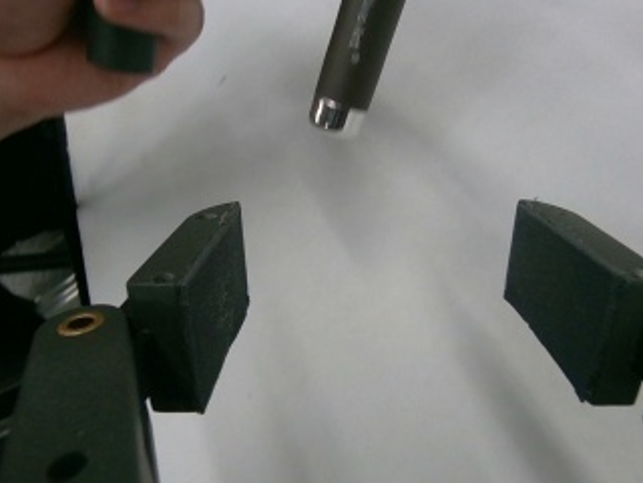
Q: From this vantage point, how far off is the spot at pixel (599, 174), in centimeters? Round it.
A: From where the picture was taken, the spot at pixel (599, 174) is about 16 centimeters away.
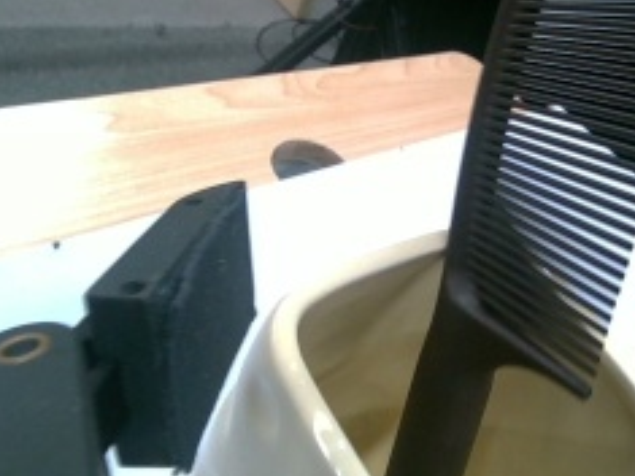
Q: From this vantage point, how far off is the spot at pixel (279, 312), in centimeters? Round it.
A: From where the picture was taken, the spot at pixel (279, 312) is about 11 centimeters away.
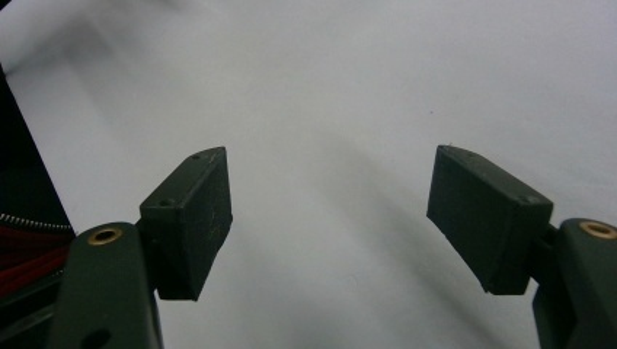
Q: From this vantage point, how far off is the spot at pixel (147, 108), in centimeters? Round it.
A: From where the picture was taken, the spot at pixel (147, 108) is about 23 centimeters away.
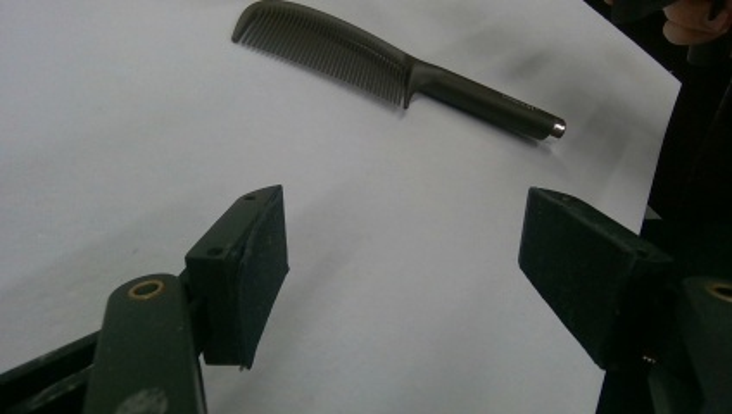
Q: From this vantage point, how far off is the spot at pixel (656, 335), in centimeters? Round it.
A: From where the picture was taken, the spot at pixel (656, 335) is about 7 centimeters away.
